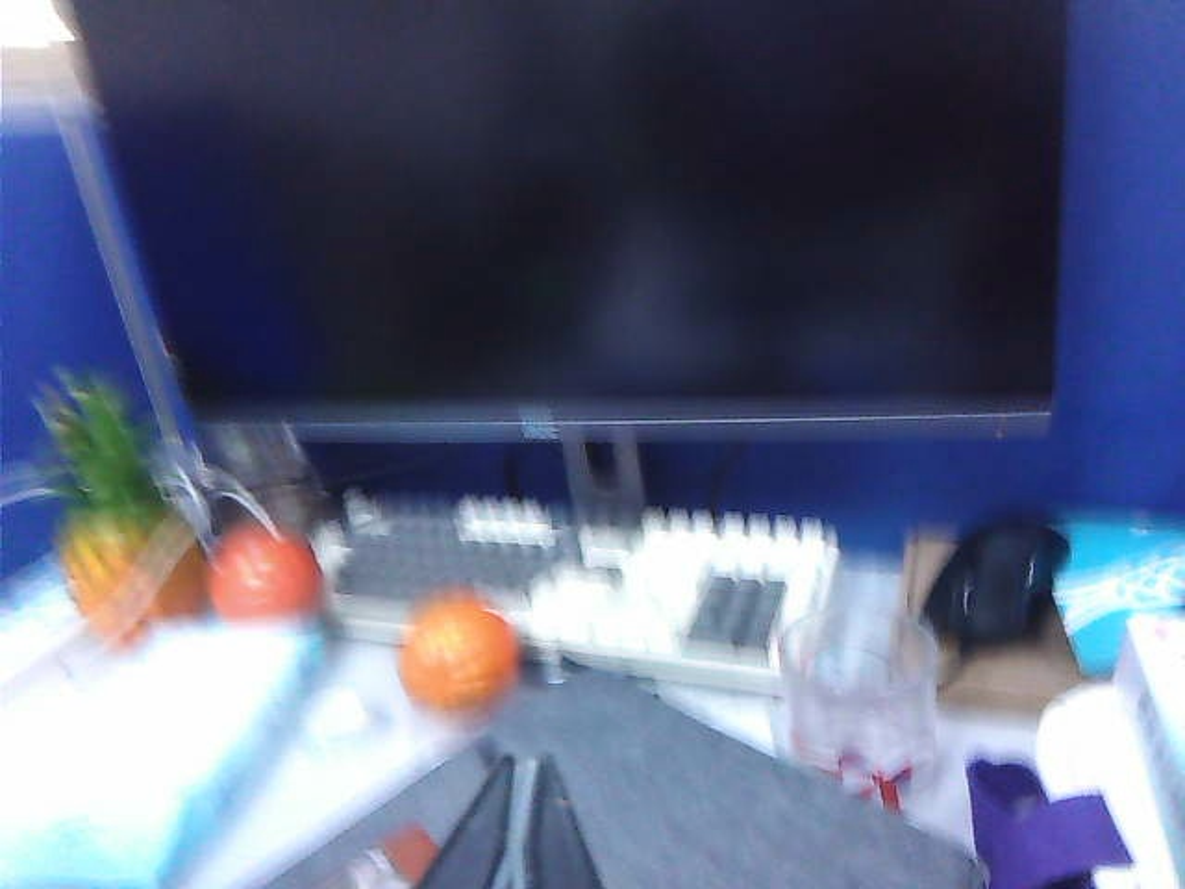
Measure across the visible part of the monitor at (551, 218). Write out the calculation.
Actual size ≈ 59.6 cm
Edges: (132, 218), (1058, 218)
Size in pixels = 1058 − 132 = 926 px
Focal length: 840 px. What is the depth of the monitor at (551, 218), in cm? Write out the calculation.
Distance from the camera = focal length × actual size / size in pixels = 840 × 59.6 / 926 = 54.1 cm
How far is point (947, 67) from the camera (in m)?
0.409
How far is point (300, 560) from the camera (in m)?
0.623
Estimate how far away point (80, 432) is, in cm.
64.2
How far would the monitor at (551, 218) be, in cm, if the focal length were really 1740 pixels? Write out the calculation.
Distance from the camera = focal length × actual size / size in pixels = 1740 × 59.6 / 926 = 112.0 cm
